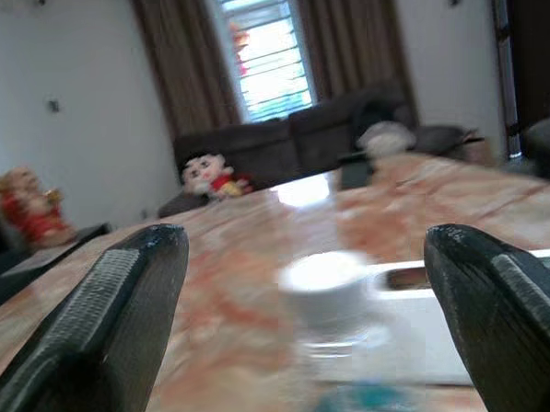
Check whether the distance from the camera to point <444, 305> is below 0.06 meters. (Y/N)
N
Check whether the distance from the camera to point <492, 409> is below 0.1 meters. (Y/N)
Y
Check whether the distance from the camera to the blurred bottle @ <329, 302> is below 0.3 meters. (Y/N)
Y
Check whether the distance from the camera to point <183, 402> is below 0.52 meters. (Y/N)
Y
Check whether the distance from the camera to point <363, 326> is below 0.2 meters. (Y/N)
Y
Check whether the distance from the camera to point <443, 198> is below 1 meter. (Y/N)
Y
